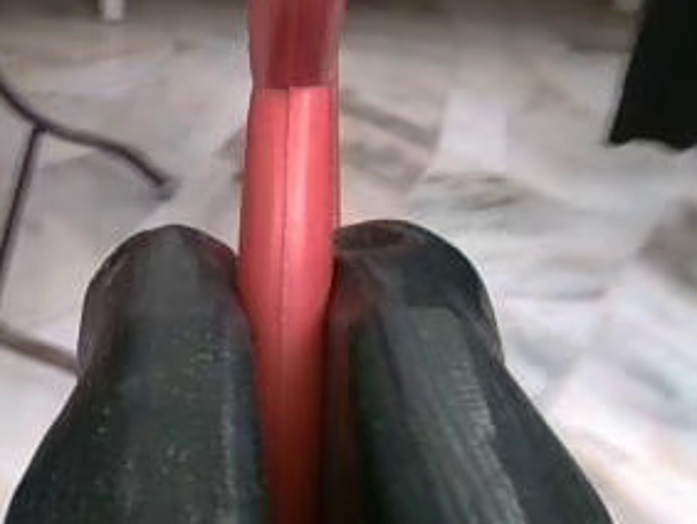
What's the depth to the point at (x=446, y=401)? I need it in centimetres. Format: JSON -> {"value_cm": 6.9}
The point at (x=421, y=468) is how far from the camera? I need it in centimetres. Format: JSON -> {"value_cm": 6.5}
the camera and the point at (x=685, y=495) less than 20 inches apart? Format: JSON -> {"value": false}
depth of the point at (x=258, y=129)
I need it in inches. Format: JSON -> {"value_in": 3.5}
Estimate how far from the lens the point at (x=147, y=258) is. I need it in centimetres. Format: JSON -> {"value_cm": 8.3}
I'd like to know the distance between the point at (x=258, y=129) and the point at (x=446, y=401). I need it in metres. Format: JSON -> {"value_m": 0.032}
